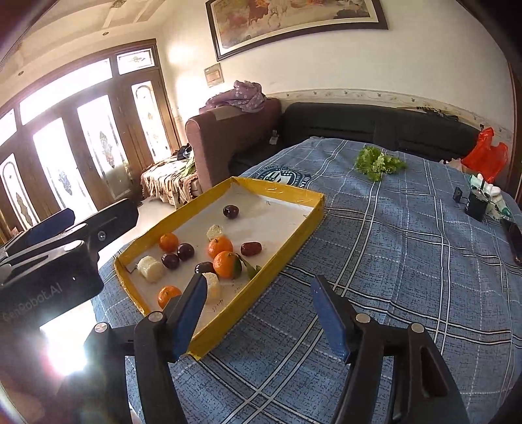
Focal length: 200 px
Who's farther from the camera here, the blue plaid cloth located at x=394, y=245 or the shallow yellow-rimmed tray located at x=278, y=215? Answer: The shallow yellow-rimmed tray.
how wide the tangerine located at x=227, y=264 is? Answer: About 37 mm.
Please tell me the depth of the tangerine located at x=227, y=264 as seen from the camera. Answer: About 251 mm.
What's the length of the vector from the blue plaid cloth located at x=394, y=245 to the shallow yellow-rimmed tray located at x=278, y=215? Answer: About 211 mm.
